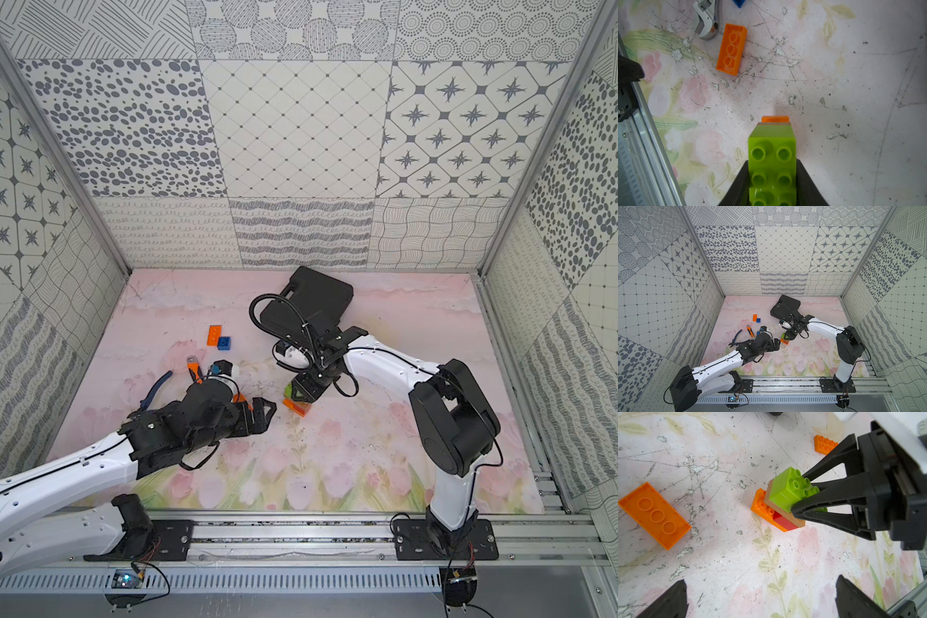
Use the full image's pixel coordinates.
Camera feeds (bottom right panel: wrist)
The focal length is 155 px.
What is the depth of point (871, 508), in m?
0.118
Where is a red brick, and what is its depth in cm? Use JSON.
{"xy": [783, 522], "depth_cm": 20.4}
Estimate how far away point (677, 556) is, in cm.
17.4
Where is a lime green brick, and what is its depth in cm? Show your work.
Position in the image: (785, 492)
Edges: (772, 502), (806, 478)
Size in pixels = √((806 - 772)² + (502 - 478)²) = 42 px
Real size ≈ 4.4 cm
Depth = focal length · real size / size in pixels = 155 · 4.4 / 42 = 16.2 cm
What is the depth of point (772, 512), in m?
0.202
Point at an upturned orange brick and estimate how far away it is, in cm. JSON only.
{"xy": [653, 515], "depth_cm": 15.8}
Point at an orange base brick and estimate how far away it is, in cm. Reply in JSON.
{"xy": [761, 503], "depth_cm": 19.6}
